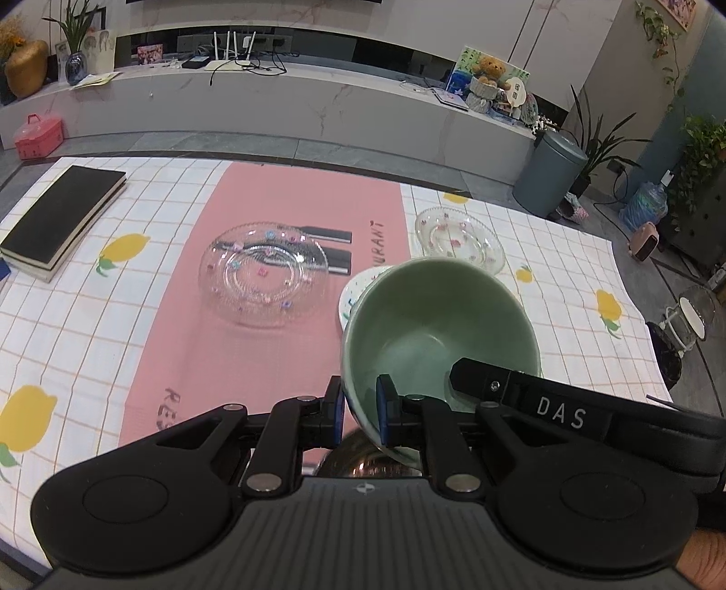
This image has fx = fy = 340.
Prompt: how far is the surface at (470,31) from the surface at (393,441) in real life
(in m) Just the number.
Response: 1.77

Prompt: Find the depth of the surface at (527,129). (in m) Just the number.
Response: 1.42

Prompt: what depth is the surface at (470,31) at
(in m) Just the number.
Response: 1.16

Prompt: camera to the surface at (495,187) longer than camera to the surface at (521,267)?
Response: yes

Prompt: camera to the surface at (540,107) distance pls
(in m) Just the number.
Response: 1.46

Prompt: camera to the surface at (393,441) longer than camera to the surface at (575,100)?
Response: no

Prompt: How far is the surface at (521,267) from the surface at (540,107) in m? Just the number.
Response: 1.57

